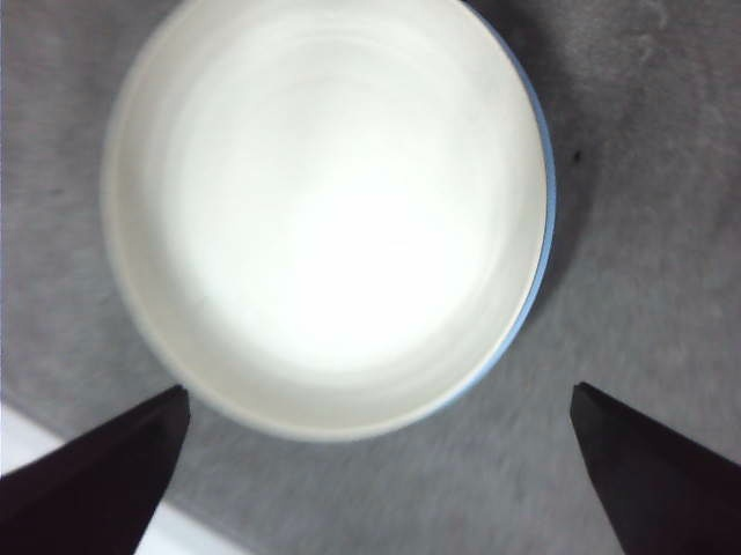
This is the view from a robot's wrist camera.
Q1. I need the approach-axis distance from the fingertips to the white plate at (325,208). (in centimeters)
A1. around 14.1 centimeters

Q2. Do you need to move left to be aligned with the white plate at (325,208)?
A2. yes

